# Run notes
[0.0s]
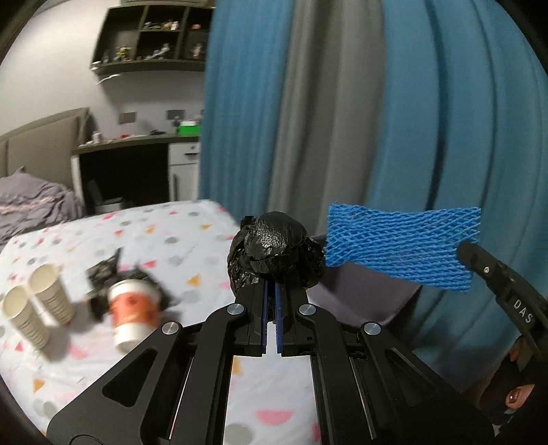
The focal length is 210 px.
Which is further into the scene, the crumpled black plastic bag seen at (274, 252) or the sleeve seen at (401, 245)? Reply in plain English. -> In terms of distance to the camera, between the crumpled black plastic bag seen at (274, 252) and the sleeve seen at (401, 245) the larger belongs to the sleeve.
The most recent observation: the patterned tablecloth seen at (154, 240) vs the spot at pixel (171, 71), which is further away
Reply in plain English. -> For the patterned tablecloth seen at (154, 240) versus the spot at pixel (171, 71), the deeper object is the spot at pixel (171, 71).
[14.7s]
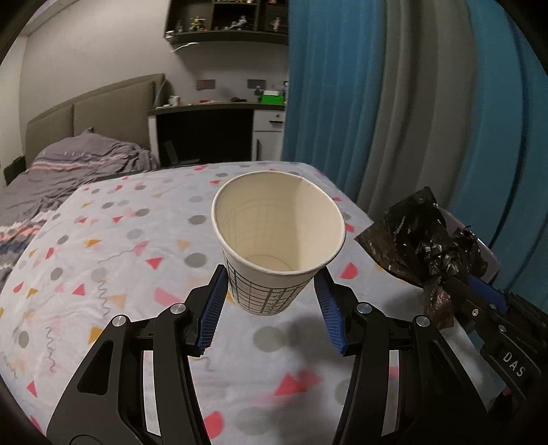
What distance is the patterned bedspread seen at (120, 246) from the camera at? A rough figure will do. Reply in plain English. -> The patterned bedspread seen at (120, 246) lies at roughly 272 millimeters from the camera.
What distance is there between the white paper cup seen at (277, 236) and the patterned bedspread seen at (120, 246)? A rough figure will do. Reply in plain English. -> A straight line from the white paper cup seen at (277, 236) to the patterned bedspread seen at (120, 246) would be 284 millimeters long.
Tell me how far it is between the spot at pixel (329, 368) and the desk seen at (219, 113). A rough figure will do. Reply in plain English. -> Measured point to point, the spot at pixel (329, 368) and the desk seen at (219, 113) are 1540 millimeters apart.
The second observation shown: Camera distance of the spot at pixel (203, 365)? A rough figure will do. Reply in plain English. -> Measured from the camera, the spot at pixel (203, 365) is 153 millimeters away.
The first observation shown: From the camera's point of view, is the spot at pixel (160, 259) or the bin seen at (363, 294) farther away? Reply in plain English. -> Of the bin seen at (363, 294) and the spot at pixel (160, 259), the one with the larger depth is the bin seen at (363, 294).
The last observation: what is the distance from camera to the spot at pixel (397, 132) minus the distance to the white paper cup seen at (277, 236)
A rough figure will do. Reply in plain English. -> Compared with the white paper cup seen at (277, 236), the spot at pixel (397, 132) is farther from the lens by 292 millimeters.
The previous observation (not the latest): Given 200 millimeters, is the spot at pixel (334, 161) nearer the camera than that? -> nope
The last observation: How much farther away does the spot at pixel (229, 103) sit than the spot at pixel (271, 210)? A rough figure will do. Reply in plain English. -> The additional distance from the camera to the spot at pixel (229, 103), beyond the spot at pixel (271, 210), is 1107 millimeters.
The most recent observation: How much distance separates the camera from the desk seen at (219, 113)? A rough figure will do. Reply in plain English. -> The z-distance from the camera to the desk seen at (219, 113) is 1333 millimeters.
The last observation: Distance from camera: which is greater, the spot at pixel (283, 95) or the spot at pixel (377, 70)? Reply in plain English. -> Ranking the spot at pixel (283, 95) and the spot at pixel (377, 70) by depth, the farther comes out as the spot at pixel (283, 95).
